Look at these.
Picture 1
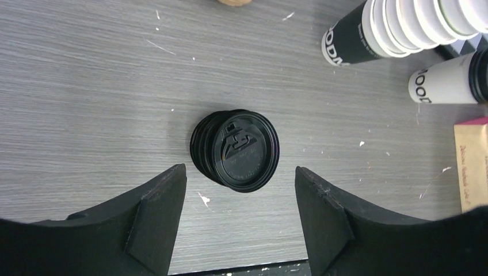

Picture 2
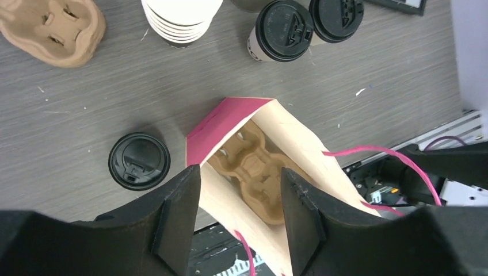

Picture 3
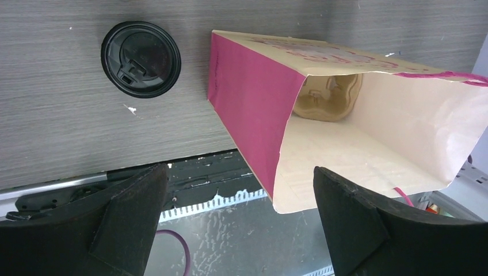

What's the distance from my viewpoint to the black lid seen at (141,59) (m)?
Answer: ~0.315 m
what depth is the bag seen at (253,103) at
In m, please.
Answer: ~0.221 m
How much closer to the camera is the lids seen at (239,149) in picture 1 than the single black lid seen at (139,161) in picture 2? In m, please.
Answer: 0.114 m
